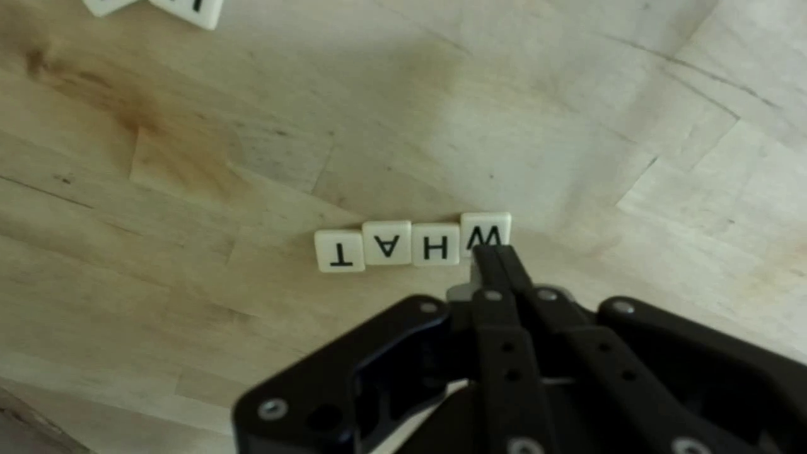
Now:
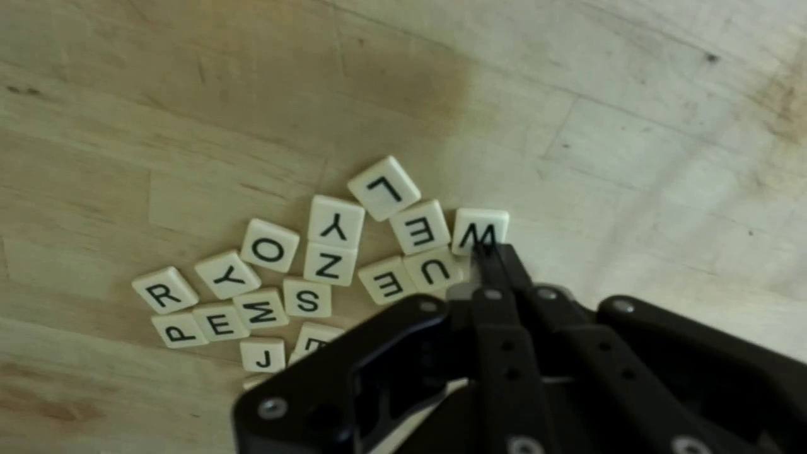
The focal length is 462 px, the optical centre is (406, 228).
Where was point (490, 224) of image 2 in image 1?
moved
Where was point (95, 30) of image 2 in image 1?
out of view
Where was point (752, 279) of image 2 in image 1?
[511, 62]
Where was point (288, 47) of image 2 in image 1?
out of view
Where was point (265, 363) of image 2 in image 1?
out of view
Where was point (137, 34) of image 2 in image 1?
out of view
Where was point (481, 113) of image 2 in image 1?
out of view
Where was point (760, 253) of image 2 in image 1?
[514, 18]
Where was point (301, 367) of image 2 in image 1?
on the gripper
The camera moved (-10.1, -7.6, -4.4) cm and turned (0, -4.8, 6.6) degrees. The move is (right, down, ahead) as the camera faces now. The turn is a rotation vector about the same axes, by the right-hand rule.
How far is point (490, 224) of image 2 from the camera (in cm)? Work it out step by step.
In image 1: it moved, so can't triangulate
Depth by eye ≈ 16.9 cm
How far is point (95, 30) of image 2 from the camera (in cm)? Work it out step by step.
In image 1: out of view, so can't triangulate
Depth by eye ≈ 13.3 cm
